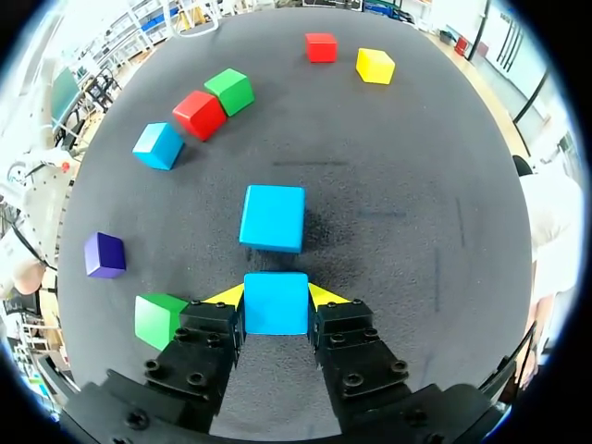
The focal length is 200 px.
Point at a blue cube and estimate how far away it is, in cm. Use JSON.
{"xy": [272, 226], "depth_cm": 9.2}
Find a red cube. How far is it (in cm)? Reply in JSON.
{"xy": [200, 113], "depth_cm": 12.8}
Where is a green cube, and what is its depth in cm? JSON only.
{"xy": [231, 85], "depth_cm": 13.0}
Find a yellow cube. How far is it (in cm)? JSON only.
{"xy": [375, 67], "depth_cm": 13.4}
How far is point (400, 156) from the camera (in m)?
0.128
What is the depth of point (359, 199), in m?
0.122
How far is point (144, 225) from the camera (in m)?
0.133
